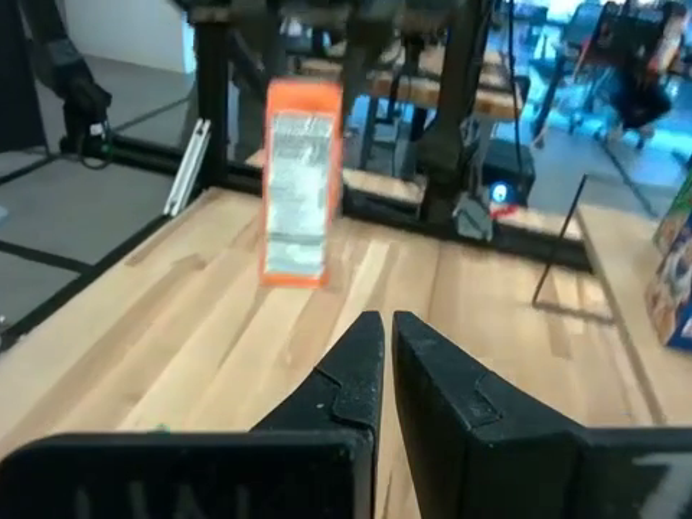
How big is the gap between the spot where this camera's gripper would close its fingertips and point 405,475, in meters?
0.32

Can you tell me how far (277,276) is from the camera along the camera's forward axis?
292 millimetres

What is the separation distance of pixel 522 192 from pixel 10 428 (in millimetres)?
2144

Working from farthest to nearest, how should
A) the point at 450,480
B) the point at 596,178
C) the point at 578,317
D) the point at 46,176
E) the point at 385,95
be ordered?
the point at 596,178 → the point at 46,176 → the point at 385,95 → the point at 578,317 → the point at 450,480

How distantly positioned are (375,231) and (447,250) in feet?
0.37

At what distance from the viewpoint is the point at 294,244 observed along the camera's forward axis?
286 mm

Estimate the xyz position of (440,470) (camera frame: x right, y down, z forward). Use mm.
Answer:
(14, 32, 70)

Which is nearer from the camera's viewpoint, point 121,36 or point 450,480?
point 450,480

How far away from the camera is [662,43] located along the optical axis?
3759 millimetres

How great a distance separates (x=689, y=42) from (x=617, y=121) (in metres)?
0.78

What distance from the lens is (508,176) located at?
2.15 m

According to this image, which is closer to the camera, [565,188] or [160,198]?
[160,198]

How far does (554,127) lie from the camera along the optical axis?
438.9 centimetres

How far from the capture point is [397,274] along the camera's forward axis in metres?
0.63

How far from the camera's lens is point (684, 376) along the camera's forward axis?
29.7 cm

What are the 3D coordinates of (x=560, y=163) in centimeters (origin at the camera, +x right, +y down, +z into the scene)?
(170.7, -76.4, 368.8)

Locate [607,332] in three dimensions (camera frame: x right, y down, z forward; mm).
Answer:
(327, 91, 577)

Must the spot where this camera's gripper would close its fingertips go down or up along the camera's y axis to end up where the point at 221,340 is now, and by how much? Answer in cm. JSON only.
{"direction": "down", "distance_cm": 6.5}

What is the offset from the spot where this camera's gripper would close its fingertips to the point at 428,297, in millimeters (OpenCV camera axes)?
(93, 30, 483)

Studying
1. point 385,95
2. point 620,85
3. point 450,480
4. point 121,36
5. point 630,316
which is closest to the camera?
point 450,480

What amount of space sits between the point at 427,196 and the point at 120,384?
490 mm

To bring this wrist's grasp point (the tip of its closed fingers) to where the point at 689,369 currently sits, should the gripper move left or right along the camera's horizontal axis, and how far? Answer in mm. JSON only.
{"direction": "right", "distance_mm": 217}

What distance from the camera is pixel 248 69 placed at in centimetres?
68.7

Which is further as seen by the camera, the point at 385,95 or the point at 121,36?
the point at 121,36

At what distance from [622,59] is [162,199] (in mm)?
4435

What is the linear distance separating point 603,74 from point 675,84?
57.9 centimetres

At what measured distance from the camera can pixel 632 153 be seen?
13.638 feet
